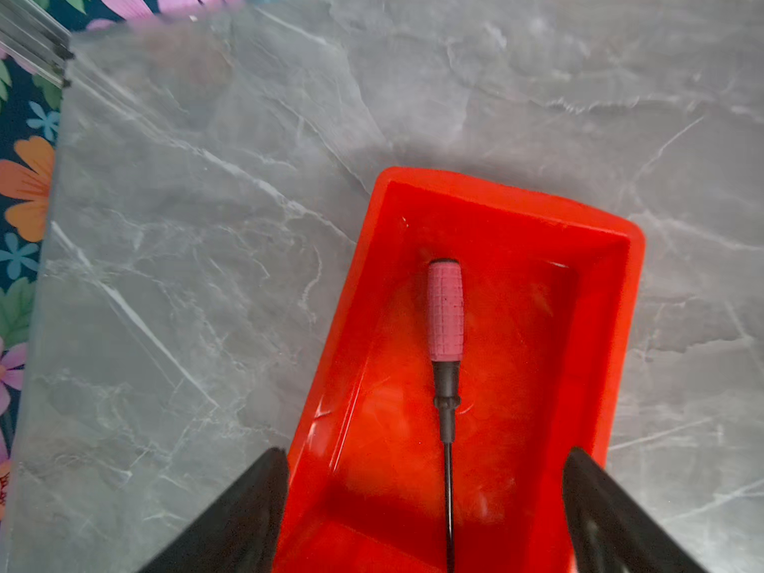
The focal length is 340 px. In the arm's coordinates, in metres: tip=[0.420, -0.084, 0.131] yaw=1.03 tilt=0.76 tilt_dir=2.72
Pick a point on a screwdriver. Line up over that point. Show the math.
Screwdriver: at (445, 336)
Spot straight below the gripper: (452, 421)
Error right in the image ~ -0.003 m
Error up in the image ~ 0.044 m
Image right, in the arm's axes = (cos(yaw), sin(yaw)) = (cos(1.03), sin(1.03)) = (0.515, 0.857)
Image up, in the arm's axes = (-sin(yaw), cos(yaw)) = (-0.857, 0.515)
Move = error right * image right + error up * image up = -0.003 * (0.515, 0.857) + 0.044 * (-0.857, 0.515) = (-0.039, 0.020) m
New position = tip + move = (0.420, -0.084) + (-0.039, 0.020) = (0.381, -0.064) m
Distance to move = sqrt((-0.039)**2 + 0.020**2) = 0.044 m
Lined up already (within 0.02 m)? 0.044 >= 0.02, so no
